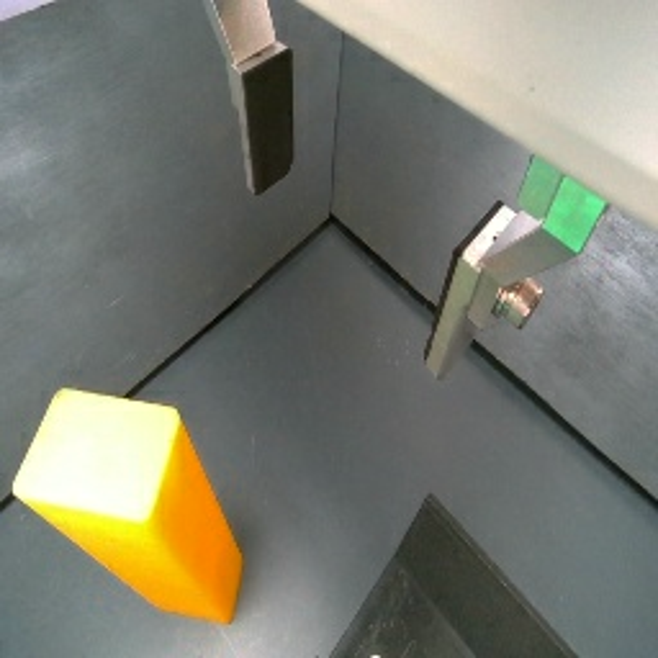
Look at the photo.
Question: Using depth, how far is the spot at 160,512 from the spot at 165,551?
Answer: 2 cm

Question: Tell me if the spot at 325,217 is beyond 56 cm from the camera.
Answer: no

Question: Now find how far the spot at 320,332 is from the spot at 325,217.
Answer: 10 cm

